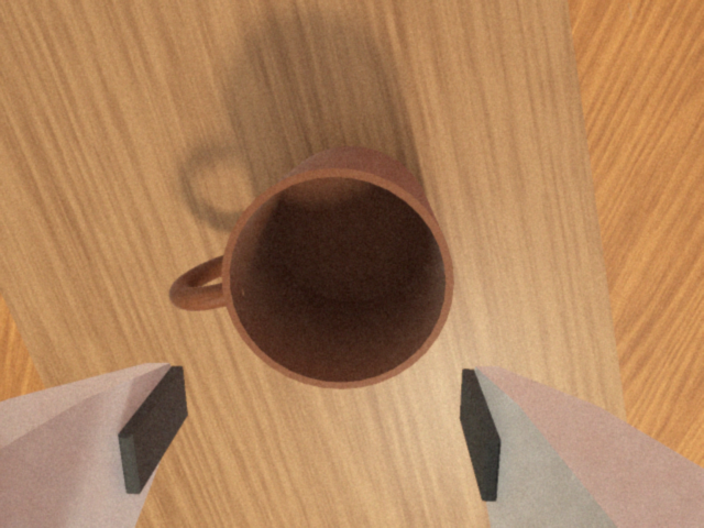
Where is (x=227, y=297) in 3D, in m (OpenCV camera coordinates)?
(-0.047, 0.013, 0.206)

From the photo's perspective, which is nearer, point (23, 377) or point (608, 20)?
point (608, 20)

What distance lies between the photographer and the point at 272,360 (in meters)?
0.21

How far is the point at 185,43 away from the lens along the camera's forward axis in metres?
0.27

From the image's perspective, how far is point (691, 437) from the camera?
316 mm

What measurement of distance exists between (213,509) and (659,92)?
0.35 metres

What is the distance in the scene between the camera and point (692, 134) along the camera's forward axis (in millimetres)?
268

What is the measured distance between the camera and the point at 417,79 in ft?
0.88

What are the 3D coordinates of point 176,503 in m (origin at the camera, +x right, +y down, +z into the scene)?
(-0.112, 0.153, 0.349)

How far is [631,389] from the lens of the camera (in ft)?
1.02

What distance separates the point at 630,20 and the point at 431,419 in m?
0.23

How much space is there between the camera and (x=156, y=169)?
0.29 metres

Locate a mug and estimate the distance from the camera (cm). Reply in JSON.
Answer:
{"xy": [332, 272], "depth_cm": 29.4}

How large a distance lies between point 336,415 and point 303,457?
36 mm

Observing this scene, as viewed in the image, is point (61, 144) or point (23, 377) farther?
point (23, 377)

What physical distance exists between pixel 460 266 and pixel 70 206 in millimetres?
213

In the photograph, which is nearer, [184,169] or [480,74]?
[480,74]

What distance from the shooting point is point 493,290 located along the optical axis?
0.973ft
